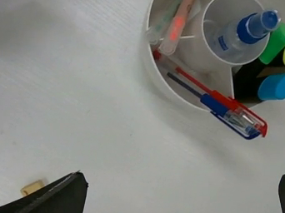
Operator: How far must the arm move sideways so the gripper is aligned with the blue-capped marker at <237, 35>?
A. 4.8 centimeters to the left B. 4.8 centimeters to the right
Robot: B
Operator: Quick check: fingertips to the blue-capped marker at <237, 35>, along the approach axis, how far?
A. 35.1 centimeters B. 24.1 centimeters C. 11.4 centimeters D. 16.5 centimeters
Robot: D
